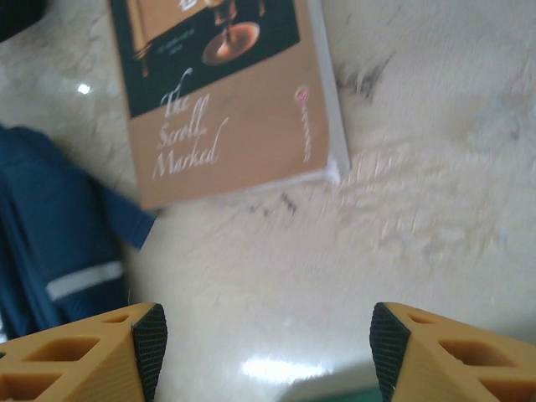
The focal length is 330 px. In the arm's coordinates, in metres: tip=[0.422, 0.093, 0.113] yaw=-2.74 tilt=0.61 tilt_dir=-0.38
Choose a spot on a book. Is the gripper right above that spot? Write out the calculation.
Book: pixel (226, 92)
Spot straight below the gripper: (348, 254)
Offset right in the picture ≈ -0.063 m
Offset up in the picture ≈ 0.088 m
Picture right, in the arm's axes = (cos(yaw), sin(yaw)) = (cos(-2.74), sin(-2.74)) = (-0.920, -0.391)
Picture up, in the arm's axes = (-sin(yaw), cos(yaw)) = (0.391, -0.920)
Move = offset right · picture right + offset up · picture up = -0.063 · (-0.920, -0.391) + 0.088 · (0.391, -0.920) = (0.092, -0.056) m
Target = tip + move = (0.422, 0.093) + (0.092, -0.056) = (0.514, 0.037) m
Distance to move = √(0.092² + (-0.056)²) = 0.108 m
Lined up (within 0.02 m)? 0.108 ≥ 0.02, so no
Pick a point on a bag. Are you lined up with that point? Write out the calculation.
Bag: pixel (50, 226)
Spot straight below the gripper: (348, 254)
Offset right in the picture ≈ -0.185 m
Offset up in the picture ≈ 0.009 m
Picture right, in the arm's axes = (cos(yaw), sin(yaw)) = (cos(-2.74), sin(-2.74)) = (-0.920, -0.391)
Picture up, in the arm's axes = (-sin(yaw), cos(yaw)) = (0.391, -0.920)
Move = offset right · picture right + offset up · picture up = -0.185 · (-0.920, -0.391) + 0.009 · (0.391, -0.920) = (0.174, 0.064) m
Target = tip + move = (0.422, 0.093) + (0.174, 0.064) = (0.596, 0.157) m
Distance to move = √(0.174² + 0.064²) = 0.185 m
Lined up (within 0.02 m)? 0.185 ≥ 0.02, so no
